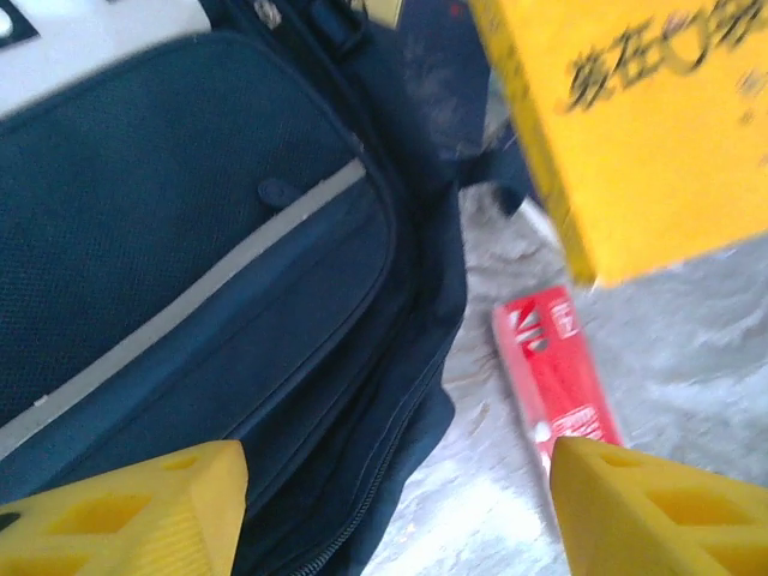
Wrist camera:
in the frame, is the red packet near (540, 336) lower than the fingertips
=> No.
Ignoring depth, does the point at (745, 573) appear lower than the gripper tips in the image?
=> Yes.
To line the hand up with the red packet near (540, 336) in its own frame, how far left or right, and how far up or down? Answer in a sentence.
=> Aligning the claw with the red packet near (540, 336) in gripper coordinates takes 10.0 cm right and 9.8 cm down.
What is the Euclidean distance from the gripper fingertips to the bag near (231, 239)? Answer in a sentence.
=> The straight-line distance between the gripper tips and the bag is 14.4 cm.
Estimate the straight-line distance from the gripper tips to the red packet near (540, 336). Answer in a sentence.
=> The red packet lies roughly 25.4 cm from the fingertips.
